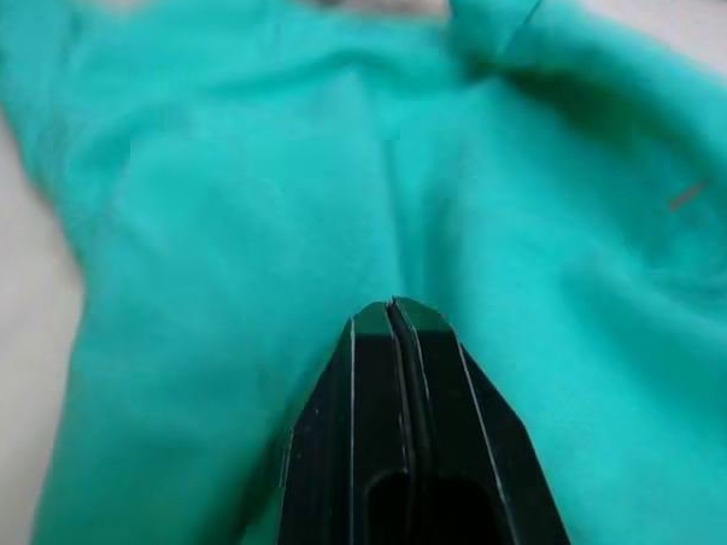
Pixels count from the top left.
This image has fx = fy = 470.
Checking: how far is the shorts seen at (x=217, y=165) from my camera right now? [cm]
Its depth is about 11.9 centimeters.

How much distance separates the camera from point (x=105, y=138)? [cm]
12.9 centimeters or so.

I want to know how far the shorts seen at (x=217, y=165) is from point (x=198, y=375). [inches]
Best guess: 2.2 inches.

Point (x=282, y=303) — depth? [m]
It's 0.098 meters away.

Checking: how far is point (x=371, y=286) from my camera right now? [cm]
Somewhere near 10.2 centimeters.

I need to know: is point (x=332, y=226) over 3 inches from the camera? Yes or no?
yes

